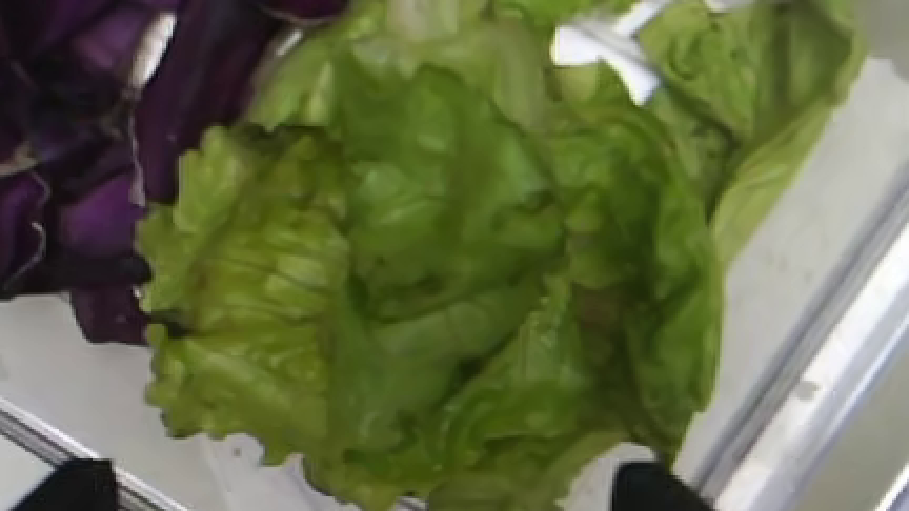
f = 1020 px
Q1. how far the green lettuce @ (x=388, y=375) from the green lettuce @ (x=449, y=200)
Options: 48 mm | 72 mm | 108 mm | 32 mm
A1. 32 mm

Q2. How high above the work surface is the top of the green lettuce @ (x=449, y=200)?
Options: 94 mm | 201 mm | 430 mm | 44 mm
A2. 44 mm

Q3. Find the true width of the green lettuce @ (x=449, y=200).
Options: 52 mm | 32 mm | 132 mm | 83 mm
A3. 32 mm

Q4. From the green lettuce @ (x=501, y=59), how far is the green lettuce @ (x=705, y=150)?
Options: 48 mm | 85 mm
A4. 48 mm

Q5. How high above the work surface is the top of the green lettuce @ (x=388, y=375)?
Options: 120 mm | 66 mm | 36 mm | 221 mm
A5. 36 mm

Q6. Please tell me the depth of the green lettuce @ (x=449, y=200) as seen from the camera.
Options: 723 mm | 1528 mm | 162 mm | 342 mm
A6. 162 mm

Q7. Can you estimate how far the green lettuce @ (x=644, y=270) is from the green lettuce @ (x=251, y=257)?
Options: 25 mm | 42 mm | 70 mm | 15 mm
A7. 70 mm

